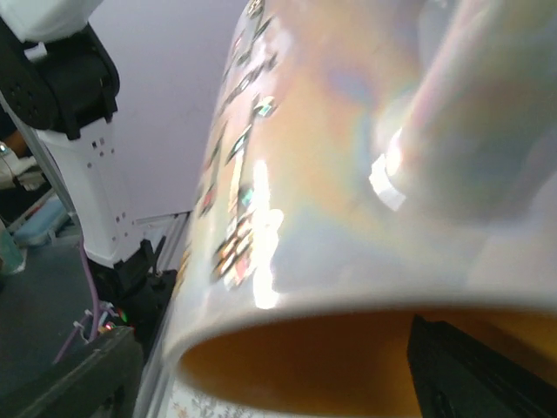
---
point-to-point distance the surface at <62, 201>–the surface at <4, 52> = 23.0 in
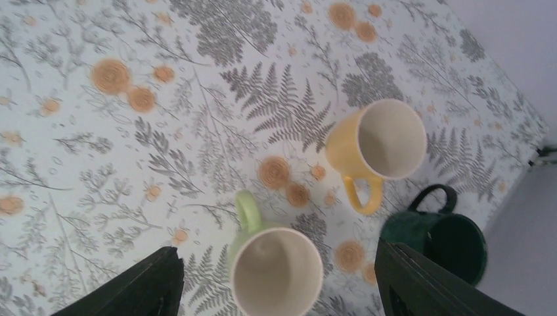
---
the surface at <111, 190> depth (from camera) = 11.9 in
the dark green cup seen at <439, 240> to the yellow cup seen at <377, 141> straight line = 5.8 in
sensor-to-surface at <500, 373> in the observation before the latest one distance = 2.6 in
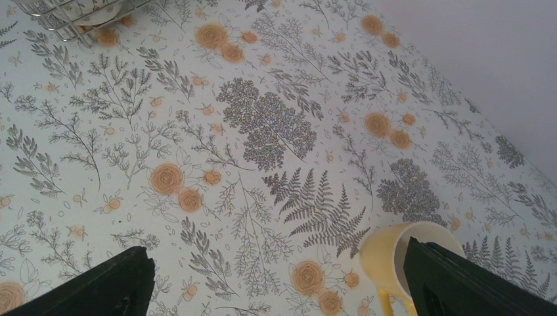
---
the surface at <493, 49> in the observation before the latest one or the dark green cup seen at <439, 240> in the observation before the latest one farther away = the surface at <493, 49> in the observation before the latest one
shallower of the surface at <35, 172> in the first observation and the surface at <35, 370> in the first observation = the surface at <35, 370> in the first observation
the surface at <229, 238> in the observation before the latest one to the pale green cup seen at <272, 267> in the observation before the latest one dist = 2.4 in
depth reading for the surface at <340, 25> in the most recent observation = 18.1 in
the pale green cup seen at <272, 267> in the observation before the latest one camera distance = 13.0 in
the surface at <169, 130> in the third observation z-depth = 14.6 in
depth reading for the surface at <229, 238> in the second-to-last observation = 13.0 in
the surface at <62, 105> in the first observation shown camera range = 13.5 in
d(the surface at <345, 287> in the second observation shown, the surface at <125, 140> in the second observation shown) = 12.5 in
